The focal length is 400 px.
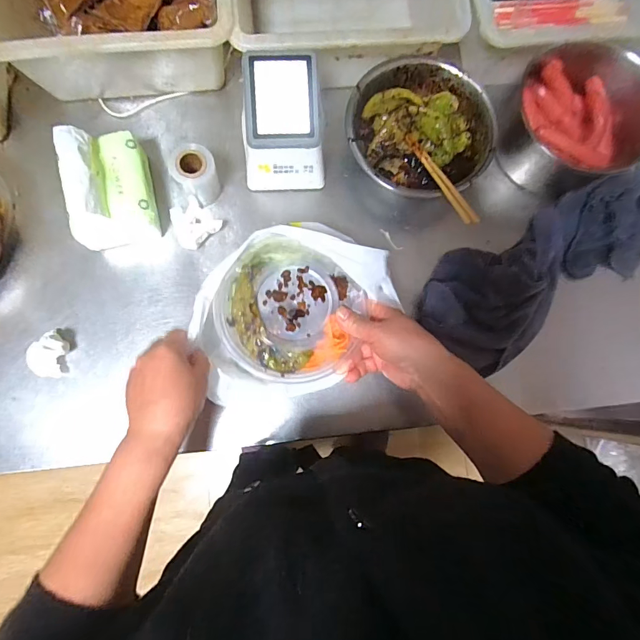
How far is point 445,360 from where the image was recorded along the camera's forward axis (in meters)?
0.387

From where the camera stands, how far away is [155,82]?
51.3 cm

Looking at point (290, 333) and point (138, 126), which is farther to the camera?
point (138, 126)

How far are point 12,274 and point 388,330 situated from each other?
0.465m

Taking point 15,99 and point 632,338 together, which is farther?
point 632,338

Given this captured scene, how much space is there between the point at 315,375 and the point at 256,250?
152mm

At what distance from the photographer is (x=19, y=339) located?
19.03 inches

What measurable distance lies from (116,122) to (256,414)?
0.895m

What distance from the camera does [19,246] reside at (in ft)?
1.666

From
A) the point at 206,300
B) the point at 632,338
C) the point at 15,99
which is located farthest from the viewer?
the point at 632,338

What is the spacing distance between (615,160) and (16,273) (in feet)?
2.493

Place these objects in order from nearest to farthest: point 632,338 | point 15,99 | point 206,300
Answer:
point 206,300, point 15,99, point 632,338

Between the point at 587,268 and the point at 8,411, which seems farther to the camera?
the point at 587,268

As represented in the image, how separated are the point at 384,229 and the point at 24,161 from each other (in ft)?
1.550

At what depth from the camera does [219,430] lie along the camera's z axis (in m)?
1.220

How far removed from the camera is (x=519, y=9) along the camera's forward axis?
0.543m

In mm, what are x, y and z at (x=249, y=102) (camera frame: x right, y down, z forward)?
(-78, -243, 450)

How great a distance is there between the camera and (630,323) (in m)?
0.714

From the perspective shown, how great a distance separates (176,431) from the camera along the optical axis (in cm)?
34.5

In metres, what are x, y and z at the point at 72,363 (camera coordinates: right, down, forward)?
(-0.299, 0.052, 0.487)

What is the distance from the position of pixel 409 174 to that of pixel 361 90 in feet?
0.400

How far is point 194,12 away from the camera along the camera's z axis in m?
0.507

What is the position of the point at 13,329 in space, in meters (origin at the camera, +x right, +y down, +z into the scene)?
(-0.372, 0.011, 0.490)
